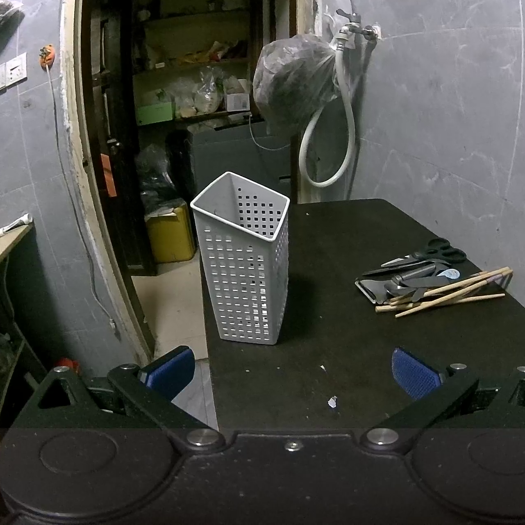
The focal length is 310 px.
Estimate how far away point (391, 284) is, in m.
0.42
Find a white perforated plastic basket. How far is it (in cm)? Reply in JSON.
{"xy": [233, 246], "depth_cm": 28.0}
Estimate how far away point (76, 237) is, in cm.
80.2
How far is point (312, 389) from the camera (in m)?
0.30
